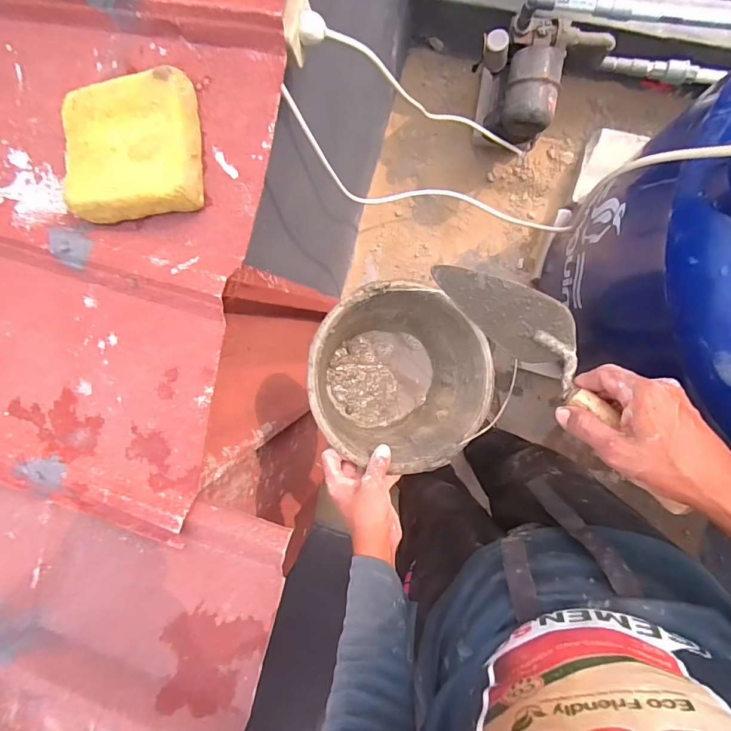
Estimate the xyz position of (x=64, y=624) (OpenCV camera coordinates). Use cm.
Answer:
(-38.0, 32.6, 56.1)

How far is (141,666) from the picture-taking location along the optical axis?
1.771ft

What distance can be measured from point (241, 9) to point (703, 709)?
0.611 meters

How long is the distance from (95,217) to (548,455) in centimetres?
74.5

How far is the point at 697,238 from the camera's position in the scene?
0.485 metres

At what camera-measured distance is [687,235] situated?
0.494m

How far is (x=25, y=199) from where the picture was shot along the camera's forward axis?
521 millimetres

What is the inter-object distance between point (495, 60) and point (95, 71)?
826 mm

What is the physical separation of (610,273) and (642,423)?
80.1 cm

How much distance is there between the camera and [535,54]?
3.084 ft

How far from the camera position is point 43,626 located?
0.559 meters

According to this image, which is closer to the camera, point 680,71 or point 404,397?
point 404,397

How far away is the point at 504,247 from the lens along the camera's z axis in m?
1.287

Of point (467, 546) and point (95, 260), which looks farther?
point (467, 546)

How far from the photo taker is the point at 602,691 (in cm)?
25.1

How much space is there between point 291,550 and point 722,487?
3.339 ft

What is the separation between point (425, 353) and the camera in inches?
28.14

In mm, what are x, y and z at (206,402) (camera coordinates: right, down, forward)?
(-174, 40, 487)

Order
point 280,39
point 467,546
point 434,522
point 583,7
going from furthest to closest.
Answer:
point 583,7 > point 434,522 > point 467,546 > point 280,39

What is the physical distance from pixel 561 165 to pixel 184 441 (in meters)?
1.230

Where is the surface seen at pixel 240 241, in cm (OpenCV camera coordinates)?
(-13.1, -13.0, 46.7)

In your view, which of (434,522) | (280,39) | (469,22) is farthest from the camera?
(469,22)

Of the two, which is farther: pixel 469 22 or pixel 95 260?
pixel 469 22
